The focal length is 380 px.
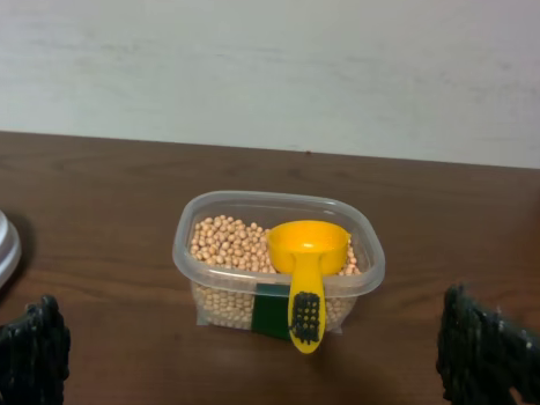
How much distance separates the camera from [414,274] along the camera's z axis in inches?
15.20

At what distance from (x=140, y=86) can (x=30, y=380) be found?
0.548 m

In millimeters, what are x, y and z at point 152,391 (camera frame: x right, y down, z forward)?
(-81, 130, 252)

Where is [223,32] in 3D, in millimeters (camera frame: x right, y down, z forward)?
(-67, -242, 530)

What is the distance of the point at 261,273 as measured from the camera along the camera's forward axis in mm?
258

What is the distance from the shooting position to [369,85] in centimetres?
57.9

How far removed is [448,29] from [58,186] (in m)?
0.578

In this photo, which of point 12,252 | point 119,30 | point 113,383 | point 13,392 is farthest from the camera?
point 119,30

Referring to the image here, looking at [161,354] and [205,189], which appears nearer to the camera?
[161,354]

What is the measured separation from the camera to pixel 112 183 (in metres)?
0.485

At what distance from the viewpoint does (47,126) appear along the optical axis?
0.583 meters

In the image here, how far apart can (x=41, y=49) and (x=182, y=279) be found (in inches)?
16.87

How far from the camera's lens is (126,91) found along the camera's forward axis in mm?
563

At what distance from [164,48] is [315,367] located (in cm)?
46.9

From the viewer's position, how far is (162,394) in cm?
25.2

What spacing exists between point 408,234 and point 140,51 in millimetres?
444

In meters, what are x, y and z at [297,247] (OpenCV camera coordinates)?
(0.023, 0.037, 0.317)

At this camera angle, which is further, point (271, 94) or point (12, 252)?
point (271, 94)

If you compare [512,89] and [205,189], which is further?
[512,89]

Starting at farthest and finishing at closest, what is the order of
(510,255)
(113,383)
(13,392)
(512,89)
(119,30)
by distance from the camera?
1. (512,89)
2. (119,30)
3. (510,255)
4. (113,383)
5. (13,392)

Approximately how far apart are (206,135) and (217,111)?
45 millimetres

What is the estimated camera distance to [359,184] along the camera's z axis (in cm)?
54.3

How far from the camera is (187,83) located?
0.564 meters
